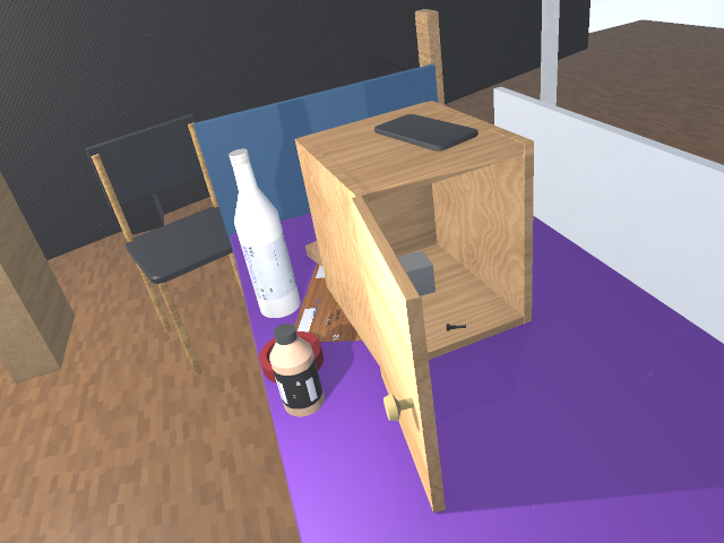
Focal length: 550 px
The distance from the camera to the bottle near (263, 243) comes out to 909 millimetres.
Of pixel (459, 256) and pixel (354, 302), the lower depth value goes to pixel (354, 302).
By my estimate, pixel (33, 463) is 1833 millimetres from the camera.
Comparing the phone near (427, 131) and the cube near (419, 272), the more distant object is the cube.
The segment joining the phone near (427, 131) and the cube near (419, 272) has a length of 242 millimetres.
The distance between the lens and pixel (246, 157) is 860 millimetres.
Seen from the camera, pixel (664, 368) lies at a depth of 759 millimetres.
